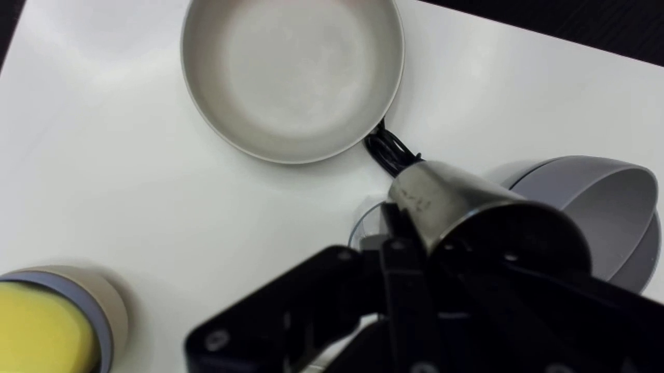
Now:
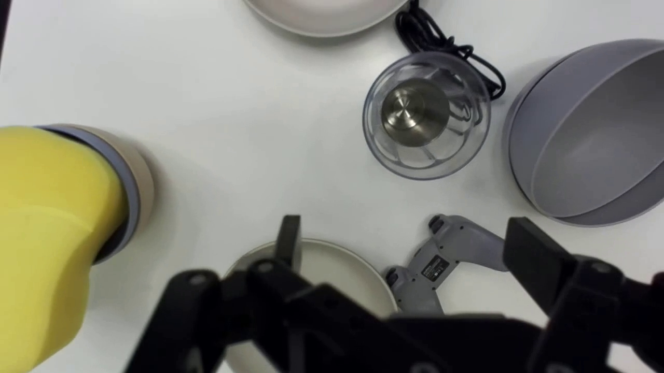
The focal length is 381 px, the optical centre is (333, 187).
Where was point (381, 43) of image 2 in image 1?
[352, 159]
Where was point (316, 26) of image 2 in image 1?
[289, 151]
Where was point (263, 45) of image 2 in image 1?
[238, 167]
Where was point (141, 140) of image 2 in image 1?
[112, 267]
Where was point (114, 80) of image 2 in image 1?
[84, 209]
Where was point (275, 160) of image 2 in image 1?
[254, 277]
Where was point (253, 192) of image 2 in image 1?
hidden
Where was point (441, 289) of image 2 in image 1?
out of view
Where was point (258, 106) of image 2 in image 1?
[234, 225]
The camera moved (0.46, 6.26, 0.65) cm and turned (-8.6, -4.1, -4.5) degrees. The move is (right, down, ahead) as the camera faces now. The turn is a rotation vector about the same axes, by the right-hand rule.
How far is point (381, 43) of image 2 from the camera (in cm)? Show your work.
In image 1: (352, 159)
Lens distortion: small
Corrected for the turn = (352, 159) rotated by (8.6, 4.1, 4.5) degrees = (385, 103)
Disparity in y = 103 - 43 = 60 px
Pixels from centre = 103 - 187 = -84 px
Depth = (focal length * move down - pixels from centre * move ahead) / disparity = (381 * 6.26 - (-84) * 0.65) / 60 = (2385.06 - (-54.6)) / 60 = 2439.66 / 60 = 40.7 cm
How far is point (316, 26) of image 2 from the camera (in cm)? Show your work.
In image 1: (289, 151)
Lens distortion: small
Corrected for the turn = (289, 151) rotated by (8.6, 4.1, 4.5) degrees = (321, 90)
Disparity in y = 90 - 26 = 64 px
Pixels from centre = 90 - 187 = -97 px
Depth = (focal length * move down - pixels from centre * move ahead) / disparity = (381 * 6.26 - (-97) * 0.65) / 64 = (2385.06 - (-63.05)) / 64 = 2448.11 / 64 = 38.3 cm
